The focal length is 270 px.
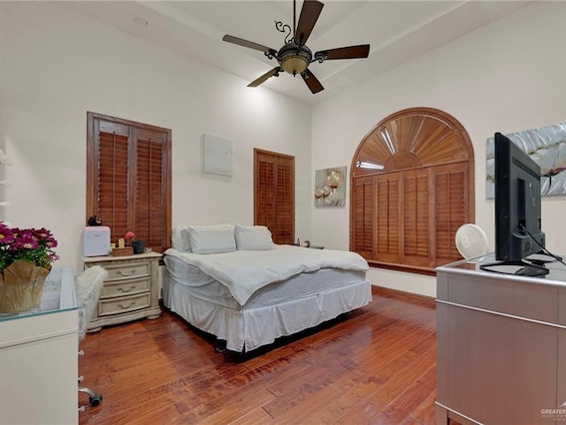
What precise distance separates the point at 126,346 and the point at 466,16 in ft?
16.9

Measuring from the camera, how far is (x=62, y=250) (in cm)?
298

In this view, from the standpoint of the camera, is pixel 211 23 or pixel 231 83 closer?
pixel 211 23

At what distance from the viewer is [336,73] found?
452cm

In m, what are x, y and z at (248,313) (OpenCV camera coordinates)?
(-0.28, 0.82, 2.19)

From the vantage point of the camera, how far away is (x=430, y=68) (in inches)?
155

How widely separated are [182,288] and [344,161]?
357 cm

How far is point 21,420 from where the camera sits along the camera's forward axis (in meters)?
1.00

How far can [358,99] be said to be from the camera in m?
4.85

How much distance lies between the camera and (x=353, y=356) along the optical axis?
7.53ft

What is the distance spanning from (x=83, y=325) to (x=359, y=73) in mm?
4827

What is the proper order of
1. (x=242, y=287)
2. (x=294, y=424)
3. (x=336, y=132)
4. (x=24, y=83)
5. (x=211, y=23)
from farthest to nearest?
(x=336, y=132), (x=211, y=23), (x=24, y=83), (x=242, y=287), (x=294, y=424)

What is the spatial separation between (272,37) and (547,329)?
163 inches

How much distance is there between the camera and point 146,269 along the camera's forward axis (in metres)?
3.08

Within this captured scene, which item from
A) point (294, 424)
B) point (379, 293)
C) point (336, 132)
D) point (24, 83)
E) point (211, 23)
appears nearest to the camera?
point (294, 424)

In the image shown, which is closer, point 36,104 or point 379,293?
point 36,104

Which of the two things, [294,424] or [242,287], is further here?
[242,287]

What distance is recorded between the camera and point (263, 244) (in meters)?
3.88

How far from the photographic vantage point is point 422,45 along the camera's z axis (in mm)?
3809

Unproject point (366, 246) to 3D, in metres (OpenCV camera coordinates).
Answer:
(1.43, 0.59, 4.68)

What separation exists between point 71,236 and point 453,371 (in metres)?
3.69

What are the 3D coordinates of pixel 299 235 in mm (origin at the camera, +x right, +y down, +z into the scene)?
(329, 471, 5447)

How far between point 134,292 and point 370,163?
395cm
